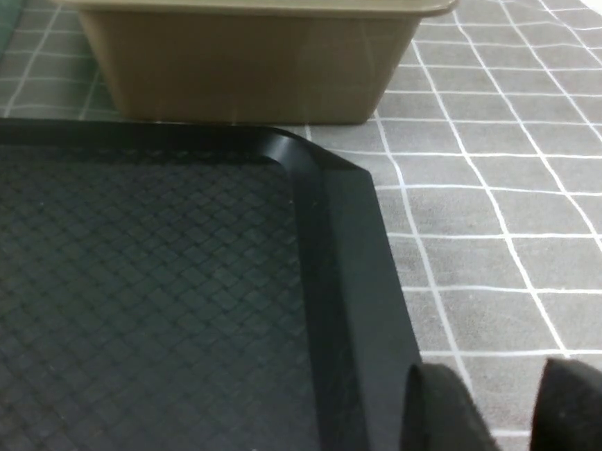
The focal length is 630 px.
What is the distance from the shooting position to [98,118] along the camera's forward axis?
409mm

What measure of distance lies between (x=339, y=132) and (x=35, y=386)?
25.2cm

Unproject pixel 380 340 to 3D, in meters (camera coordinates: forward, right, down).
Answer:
(0.256, 0.032, 0.047)

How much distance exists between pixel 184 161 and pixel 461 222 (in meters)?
0.163

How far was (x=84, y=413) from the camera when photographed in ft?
0.769

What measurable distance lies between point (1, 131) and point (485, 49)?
383 millimetres

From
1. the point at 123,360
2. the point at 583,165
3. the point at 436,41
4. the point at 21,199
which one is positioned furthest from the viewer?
the point at 436,41

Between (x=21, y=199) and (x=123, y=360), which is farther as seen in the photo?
(x=21, y=199)

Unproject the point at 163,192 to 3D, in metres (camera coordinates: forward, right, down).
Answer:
(0.348, -0.077, -0.018)

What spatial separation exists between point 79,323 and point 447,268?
180 millimetres

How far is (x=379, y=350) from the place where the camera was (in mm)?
251

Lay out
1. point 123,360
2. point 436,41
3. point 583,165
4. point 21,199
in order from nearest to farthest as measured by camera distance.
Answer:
1. point 123,360
2. point 21,199
3. point 583,165
4. point 436,41

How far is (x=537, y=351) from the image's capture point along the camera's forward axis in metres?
0.286

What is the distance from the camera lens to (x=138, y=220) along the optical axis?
325 mm

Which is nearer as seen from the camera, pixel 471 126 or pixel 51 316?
pixel 51 316

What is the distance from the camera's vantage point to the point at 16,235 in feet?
1.002

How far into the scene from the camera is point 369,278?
28.6cm

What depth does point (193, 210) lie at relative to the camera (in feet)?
1.104

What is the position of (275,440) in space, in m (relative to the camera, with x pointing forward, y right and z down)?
(0.236, -0.010, 0.082)

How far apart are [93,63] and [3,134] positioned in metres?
0.123

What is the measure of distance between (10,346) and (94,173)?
0.128 metres

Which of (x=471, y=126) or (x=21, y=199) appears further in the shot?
(x=471, y=126)

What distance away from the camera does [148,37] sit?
0.354m
